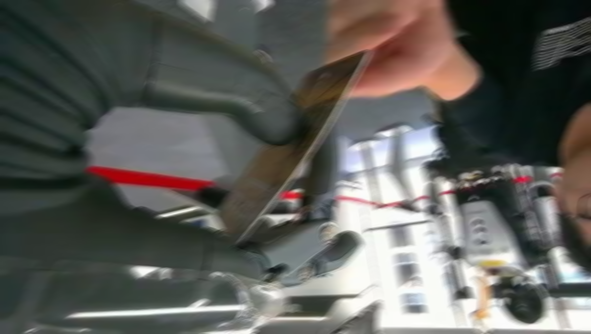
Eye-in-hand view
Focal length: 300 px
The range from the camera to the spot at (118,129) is 2.62 m.
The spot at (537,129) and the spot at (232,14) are 1.13 m apart.
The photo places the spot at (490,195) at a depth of 1.55 m.
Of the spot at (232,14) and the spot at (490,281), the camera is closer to the spot at (232,14).
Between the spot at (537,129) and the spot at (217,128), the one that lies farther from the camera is the spot at (217,128).
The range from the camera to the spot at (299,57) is 1.93 m.
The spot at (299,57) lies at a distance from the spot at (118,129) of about 1.76 m.
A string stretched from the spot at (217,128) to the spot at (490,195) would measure 1.40 m.
